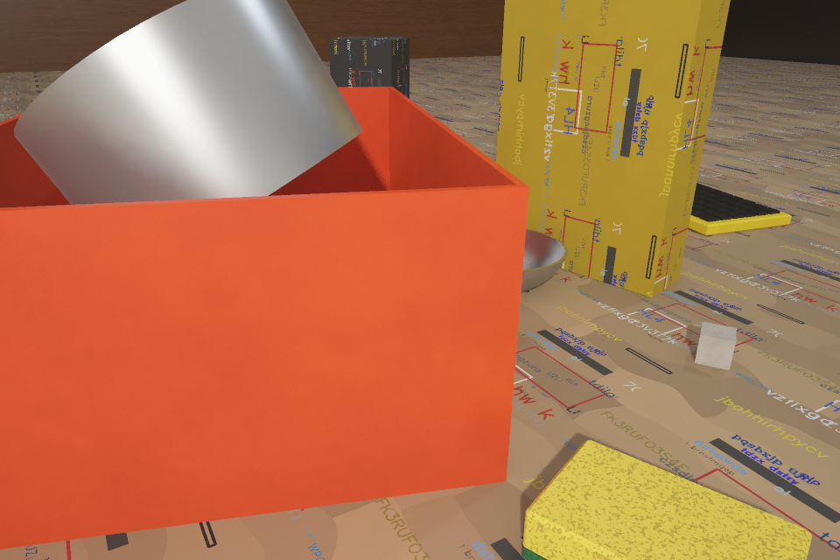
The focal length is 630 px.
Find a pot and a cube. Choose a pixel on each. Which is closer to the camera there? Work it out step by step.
Pot: at (190, 108), depth ~ 30.1 cm
Cube: at (716, 346), depth ~ 46.7 cm
Compare the depths: 30.1 < 46.7
Closer to the camera: pot
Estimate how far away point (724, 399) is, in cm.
43.5
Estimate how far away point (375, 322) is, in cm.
30.2
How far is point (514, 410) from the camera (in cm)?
42.0
